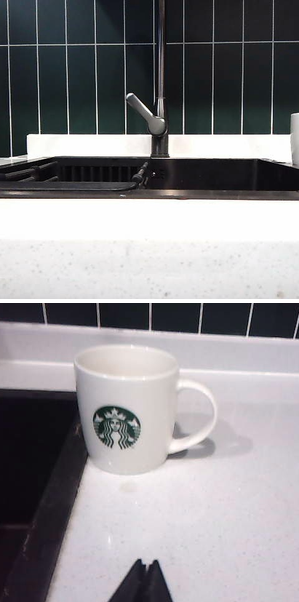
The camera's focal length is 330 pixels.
**Find the distance between point (163, 552) and the camera. (Unit: centimetres) Digits only.**
22.6

**Is point (247, 378) farther from the camera than the mug @ (128, 408), or is it the other way around?**
point (247, 378)

**What distance separates point (245, 439) from the camera? (Unit: centimetres) Digits only.**
35.4

